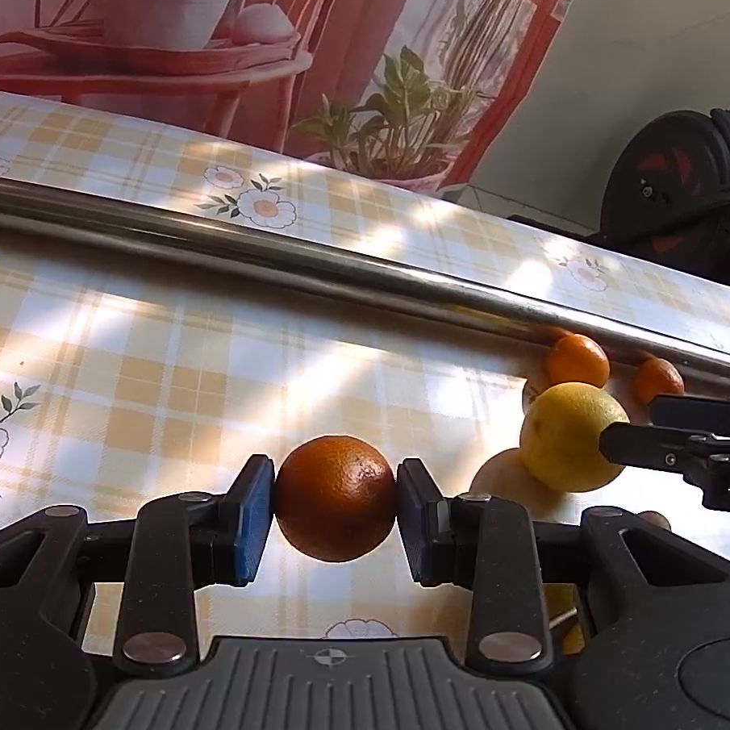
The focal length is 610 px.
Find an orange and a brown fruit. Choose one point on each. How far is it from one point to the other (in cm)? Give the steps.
Orange: pixel (577, 358), depth: about 33.3 cm
Brown fruit: pixel (335, 489), depth: about 13.2 cm
Difference across the image: about 14.4 cm
Depth difference = 33.3 - 13.2 = 20.1 cm
Distance = sqrt(difference across the image^2 + depth difference^2) = sqrt(14.4^2 + 20.1^2) = 24.7 cm
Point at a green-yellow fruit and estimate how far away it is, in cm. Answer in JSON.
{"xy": [565, 420], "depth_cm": 26.8}
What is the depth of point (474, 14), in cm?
76.5
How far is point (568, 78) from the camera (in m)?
1.301
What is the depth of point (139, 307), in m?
0.285
